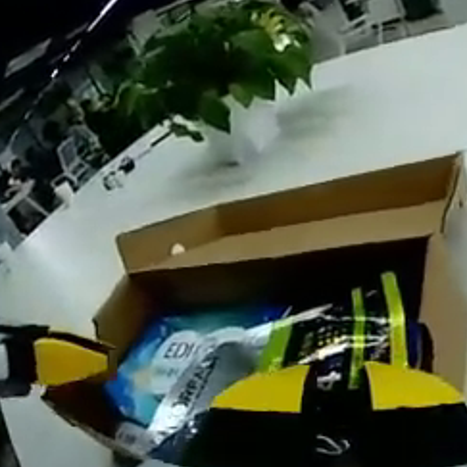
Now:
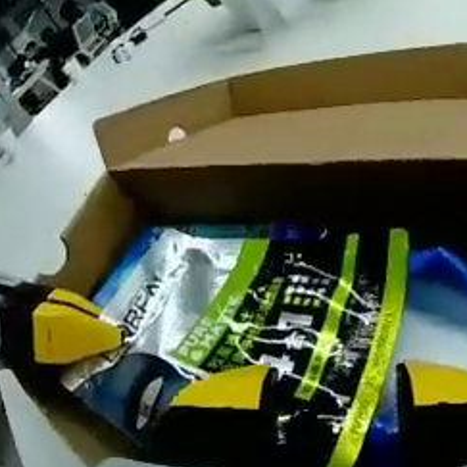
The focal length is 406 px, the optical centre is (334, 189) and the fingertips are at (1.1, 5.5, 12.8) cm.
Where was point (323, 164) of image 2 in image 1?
[282, 256]
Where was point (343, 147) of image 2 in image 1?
[297, 247]
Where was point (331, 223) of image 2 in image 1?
[293, 299]
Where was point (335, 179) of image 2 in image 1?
[292, 267]
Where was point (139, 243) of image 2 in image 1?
[152, 324]
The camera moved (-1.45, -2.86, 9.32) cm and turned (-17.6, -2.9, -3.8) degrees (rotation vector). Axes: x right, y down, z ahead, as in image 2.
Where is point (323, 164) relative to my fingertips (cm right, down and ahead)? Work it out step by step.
In image 1: (282, 256)
Lens distortion: small
Corrected for the turn = (282, 256) rotated by (17.6, 2.9, 3.8) degrees = (303, 127)
Shift in y = 127 - 164 = -37 px
Pixels from centre = 127 - 189 = -62 px
Depth = (focal length * move down - pixels from centre * move ahead) / shift = (406 * (-2.86) - (-62) * 9.32) / (-37) = (-1161.16 - (-577.84)) / (-37) = -583.32 / (-37) = 15.8 cm
Right of the camera = (x - centre x) * depth / focal length = (323 - 334) * 15.8 / 406 = -0.4 cm
Down from the camera = (y - centre y) * depth / focal length = (164 - 189) * 15.8 / 406 = -1.0 cm
From the fingertips = (right, down, depth) - fingertips = (-0.4, -1.0, 15.8) - (1.1, 5.5, 12.8) = (-1.5, -6.5, 3.0) cm
Between the fingers? no
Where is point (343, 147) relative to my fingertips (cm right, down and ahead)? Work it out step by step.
In image 1: (297, 247)
Lens distortion: small
Corrected for the turn = (297, 247) rotated by (17.6, 2.9, 3.8) degrees = (318, 119)
Shift in y = 119 - 147 = -28 px
Pixels from centre = 119 - 189 = -70 px
Depth = (focal length * move down - pixels from centre * move ahead) / shift = (406 * (-2.86) - (-70) * 9.32) / (-28) = (-1161.16 - (-652.4)) / (-28) = -508.76 / (-28) = 18.2 cm
Right of the camera = (x - centre x) * depth / focal length = (343 - 334) * 18.2 / 406 = 0.4 cm
Down from the camera = (y - centre y) * depth / focal length = (147 - 189) * 18.2 / 406 = -1.9 cm
From the fingertips = (right, down, depth) - fingertips = (0.4, -1.9, 18.2) - (1.1, 5.5, 12.8) = (-0.7, -7.4, 5.4) cm
Between the fingers? no
